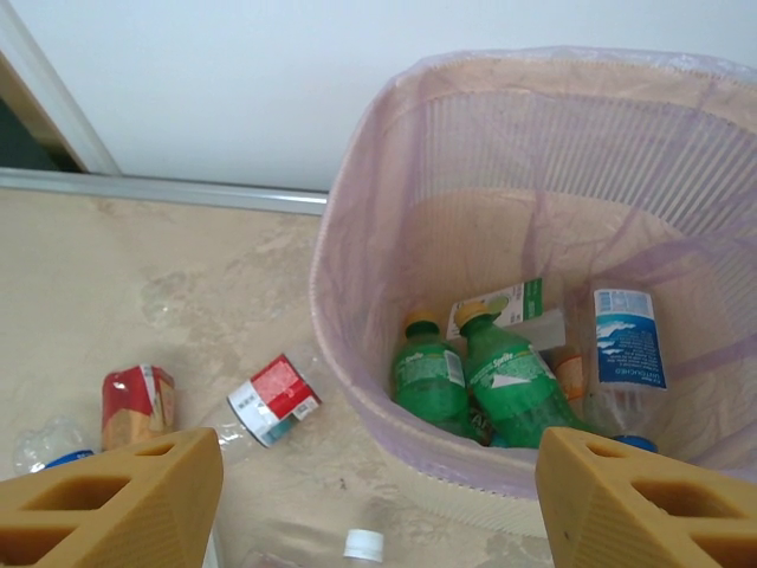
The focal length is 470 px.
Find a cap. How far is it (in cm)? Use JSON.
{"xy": [363, 544], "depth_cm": 36.7}
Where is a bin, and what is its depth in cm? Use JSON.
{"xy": [565, 166], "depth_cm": 33.9}
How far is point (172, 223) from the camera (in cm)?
64.1
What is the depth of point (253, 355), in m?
0.52
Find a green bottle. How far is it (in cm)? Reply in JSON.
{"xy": [516, 389], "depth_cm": 34.2}
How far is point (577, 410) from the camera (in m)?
0.36
